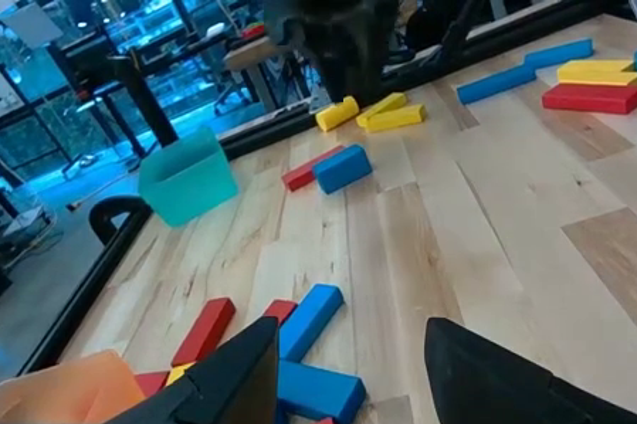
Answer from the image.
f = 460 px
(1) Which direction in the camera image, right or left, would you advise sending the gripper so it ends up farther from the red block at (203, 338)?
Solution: right
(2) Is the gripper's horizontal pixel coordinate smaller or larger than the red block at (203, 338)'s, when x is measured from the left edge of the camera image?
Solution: larger
